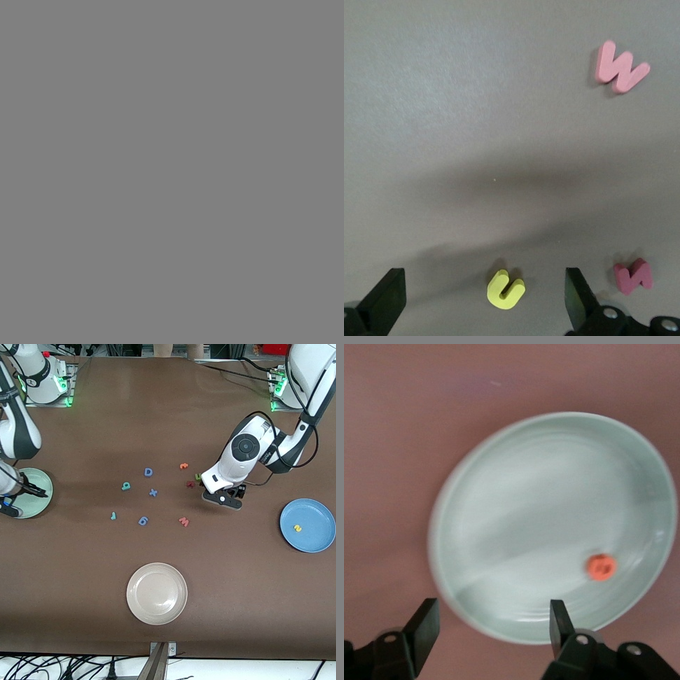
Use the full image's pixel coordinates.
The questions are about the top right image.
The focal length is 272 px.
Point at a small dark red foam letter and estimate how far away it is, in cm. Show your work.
Position in the image: (633, 276)
Endpoints: (616, 281), (651, 271)
Span in pixels = sqrt((651 - 616)**2 + (281 - 271)**2) = 36 px
True span ~ 2.8 cm
Distance = focal length * true span / span in pixels = 272 * 2.8 / 36 = 21.2 cm
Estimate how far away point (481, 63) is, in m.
0.180
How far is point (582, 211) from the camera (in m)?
0.199
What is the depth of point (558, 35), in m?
0.181
